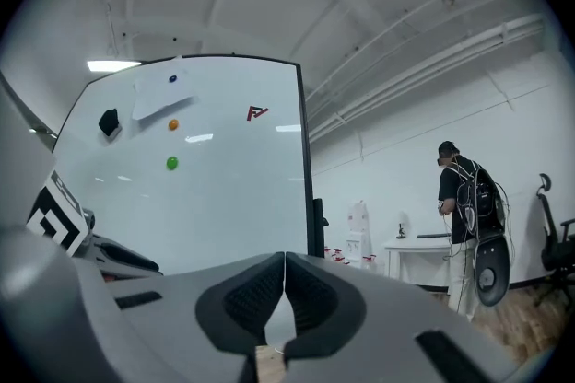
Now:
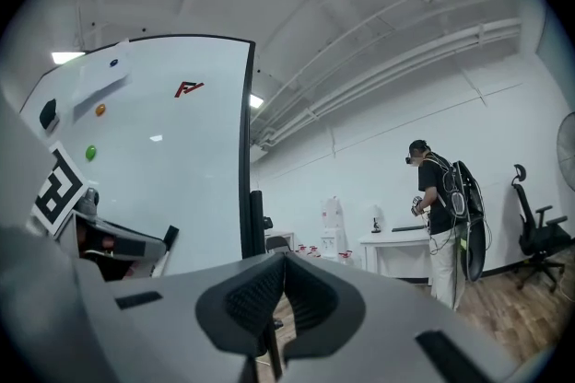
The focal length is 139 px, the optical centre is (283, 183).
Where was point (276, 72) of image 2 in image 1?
[304, 77]
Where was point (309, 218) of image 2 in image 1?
[334, 221]
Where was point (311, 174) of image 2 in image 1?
[339, 177]
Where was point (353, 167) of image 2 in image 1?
[381, 171]
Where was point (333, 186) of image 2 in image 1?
[360, 190]
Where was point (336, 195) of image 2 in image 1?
[363, 199]
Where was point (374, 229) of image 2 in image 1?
[399, 235]
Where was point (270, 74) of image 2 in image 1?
hidden
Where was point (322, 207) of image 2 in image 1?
[349, 211]
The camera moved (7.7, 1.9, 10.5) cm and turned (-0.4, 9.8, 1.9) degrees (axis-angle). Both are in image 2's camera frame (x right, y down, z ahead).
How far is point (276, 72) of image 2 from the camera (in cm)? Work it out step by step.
Same point in image 1: (304, 77)
Lens distortion: too large to triangulate
Depth ≈ 231.1 cm
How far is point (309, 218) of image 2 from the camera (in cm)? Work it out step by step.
Same point in image 1: (334, 221)
Lens distortion: small
Without the rotation = (334, 221) rotated by (0.4, -9.8, -1.9) degrees = (309, 217)
Shift in y = 217 − 218 = -1 px, too small to triangulate
Depth ≈ 271.7 cm
